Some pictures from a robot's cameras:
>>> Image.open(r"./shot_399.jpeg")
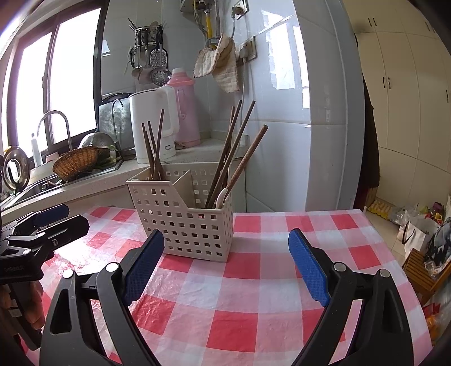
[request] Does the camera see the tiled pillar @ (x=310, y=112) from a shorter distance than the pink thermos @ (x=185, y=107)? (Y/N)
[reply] Y
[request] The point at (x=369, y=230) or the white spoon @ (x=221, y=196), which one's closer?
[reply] white spoon @ (x=221, y=196)
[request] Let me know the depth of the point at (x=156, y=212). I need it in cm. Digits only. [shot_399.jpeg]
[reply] 24.4
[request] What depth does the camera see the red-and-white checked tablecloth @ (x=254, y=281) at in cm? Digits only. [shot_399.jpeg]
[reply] 22.5
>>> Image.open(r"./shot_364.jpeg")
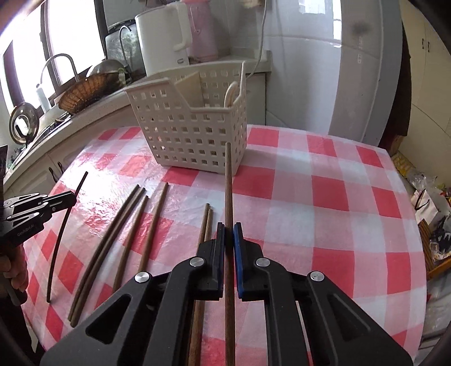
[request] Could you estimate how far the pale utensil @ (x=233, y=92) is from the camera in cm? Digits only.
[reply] 15.4
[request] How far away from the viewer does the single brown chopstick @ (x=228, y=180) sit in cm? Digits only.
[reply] 16.5
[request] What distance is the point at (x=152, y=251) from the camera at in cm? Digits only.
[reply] 18.3
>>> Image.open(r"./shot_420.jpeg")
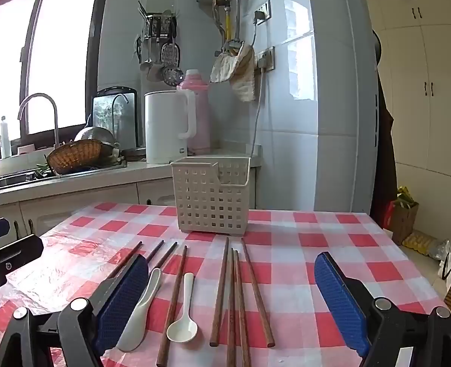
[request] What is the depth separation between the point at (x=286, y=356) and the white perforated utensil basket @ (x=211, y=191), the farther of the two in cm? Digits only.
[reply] 26.0
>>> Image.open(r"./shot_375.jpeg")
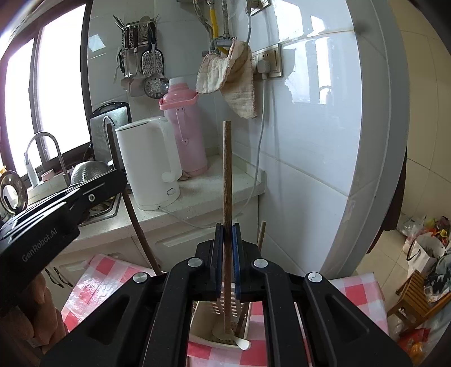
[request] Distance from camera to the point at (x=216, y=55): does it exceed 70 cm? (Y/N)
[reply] N
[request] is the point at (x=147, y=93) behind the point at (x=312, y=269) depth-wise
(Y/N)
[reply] Y
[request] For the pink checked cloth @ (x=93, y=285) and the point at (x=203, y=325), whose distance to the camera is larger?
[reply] pink checked cloth @ (x=93, y=285)
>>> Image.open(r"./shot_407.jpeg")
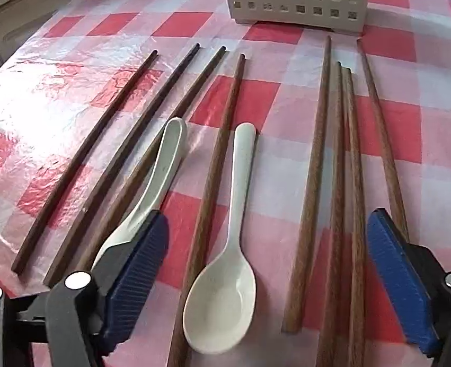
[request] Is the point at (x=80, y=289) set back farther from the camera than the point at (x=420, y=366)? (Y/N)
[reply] N
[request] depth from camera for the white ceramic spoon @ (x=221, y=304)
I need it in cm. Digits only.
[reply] 15.6
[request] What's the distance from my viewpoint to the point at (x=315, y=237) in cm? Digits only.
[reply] 17.4
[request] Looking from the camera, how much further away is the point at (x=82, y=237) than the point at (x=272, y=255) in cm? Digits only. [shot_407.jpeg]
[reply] 2.8
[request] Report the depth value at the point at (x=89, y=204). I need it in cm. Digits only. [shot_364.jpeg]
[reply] 24.3
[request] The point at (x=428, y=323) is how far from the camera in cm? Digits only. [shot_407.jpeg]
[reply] 6.2
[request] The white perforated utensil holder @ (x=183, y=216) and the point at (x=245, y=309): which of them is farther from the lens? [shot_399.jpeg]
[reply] white perforated utensil holder @ (x=183, y=216)
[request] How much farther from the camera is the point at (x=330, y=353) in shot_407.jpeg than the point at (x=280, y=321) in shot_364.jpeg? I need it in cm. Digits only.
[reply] 9.3
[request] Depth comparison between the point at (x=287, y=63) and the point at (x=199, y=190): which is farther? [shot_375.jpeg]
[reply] point at (x=199, y=190)
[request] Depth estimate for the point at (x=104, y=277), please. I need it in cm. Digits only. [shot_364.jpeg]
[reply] 15.7
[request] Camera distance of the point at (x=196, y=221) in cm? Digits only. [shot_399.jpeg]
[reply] 23.5
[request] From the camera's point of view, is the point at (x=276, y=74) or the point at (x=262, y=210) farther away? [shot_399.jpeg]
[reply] point at (x=262, y=210)
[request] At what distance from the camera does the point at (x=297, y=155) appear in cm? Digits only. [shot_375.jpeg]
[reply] 37.8
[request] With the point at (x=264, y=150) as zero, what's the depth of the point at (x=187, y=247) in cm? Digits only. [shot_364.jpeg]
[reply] -10.1
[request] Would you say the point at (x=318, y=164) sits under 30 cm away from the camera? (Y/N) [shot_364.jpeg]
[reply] Y
